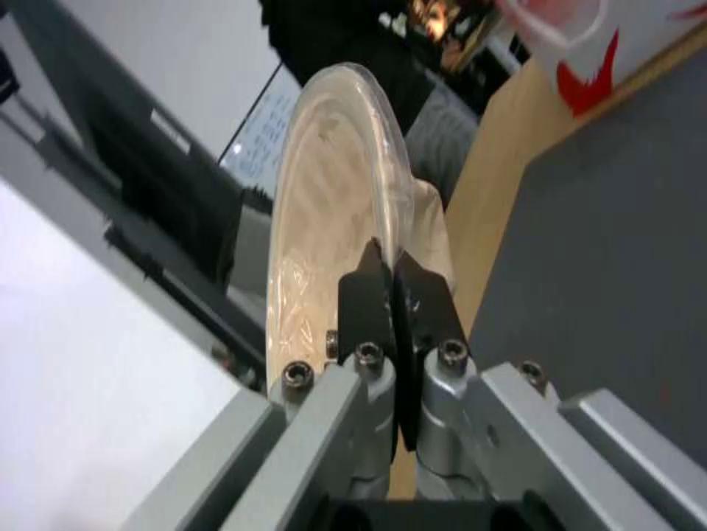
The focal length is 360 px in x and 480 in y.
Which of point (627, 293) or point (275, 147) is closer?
point (627, 293)

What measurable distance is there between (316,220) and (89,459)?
1.975 feet

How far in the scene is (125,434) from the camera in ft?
1.958

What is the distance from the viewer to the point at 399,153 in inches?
5.67

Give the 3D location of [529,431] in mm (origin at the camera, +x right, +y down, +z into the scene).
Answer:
(34, 24, 69)

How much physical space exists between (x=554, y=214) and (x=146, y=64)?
10.080ft

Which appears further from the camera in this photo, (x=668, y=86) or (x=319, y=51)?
(x=319, y=51)

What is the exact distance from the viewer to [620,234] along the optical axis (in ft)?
1.264

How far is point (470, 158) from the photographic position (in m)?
0.903

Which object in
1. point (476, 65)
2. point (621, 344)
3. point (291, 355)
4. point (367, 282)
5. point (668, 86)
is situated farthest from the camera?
point (476, 65)

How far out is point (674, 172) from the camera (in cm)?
36.4

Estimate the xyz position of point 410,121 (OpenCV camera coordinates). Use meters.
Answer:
(0.181, -0.342, 1.114)

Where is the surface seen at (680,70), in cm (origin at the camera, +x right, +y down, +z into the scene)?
(39.3, -17.7, 42.5)

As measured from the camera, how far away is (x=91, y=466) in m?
0.575

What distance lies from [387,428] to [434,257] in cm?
7.0

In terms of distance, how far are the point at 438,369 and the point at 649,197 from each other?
41.4 centimetres

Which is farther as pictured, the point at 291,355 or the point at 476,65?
the point at 476,65

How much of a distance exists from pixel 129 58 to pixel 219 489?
331.4 cm

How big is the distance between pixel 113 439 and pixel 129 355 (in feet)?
0.341

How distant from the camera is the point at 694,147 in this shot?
14.11 inches

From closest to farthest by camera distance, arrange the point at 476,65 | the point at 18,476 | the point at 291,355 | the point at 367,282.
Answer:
the point at 367,282 < the point at 291,355 < the point at 18,476 < the point at 476,65

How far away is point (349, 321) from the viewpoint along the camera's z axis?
108mm

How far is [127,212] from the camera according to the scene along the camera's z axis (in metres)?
0.758
